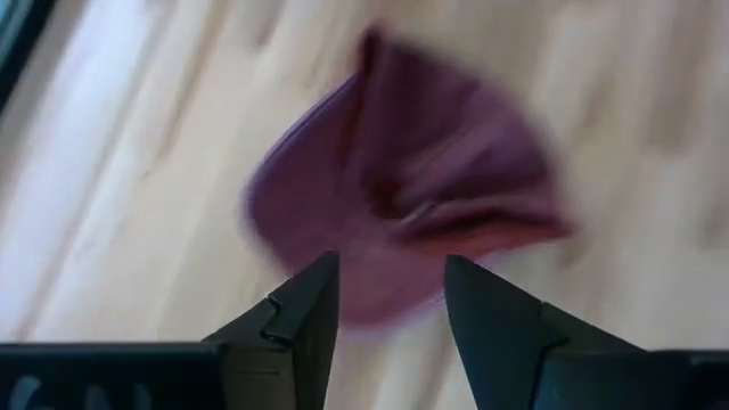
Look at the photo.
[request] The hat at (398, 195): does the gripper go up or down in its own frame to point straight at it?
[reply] Move down.
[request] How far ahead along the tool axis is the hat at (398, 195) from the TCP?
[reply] Something like 18.4 cm.
